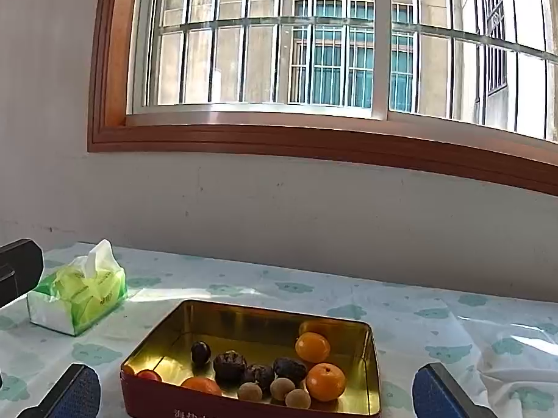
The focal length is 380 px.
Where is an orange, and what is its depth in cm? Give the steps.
Location: (325, 381)
Opposite edges: (311, 396), (339, 368)
Size in the image = √((339 − 311)² + (396 − 368)²) = 40 px
Physical size ≈ 3.9 cm
Depth = focal length × physical size ÷ size in the image = 380 × 3.9 ÷ 40 = 37.0 cm
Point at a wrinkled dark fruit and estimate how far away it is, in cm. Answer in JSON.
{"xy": [230, 365], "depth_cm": 38.8}
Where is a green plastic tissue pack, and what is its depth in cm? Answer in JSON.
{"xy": [81, 290], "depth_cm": 46.7}
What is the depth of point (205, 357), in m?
0.412
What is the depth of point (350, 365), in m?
0.429
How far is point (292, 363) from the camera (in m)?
0.386
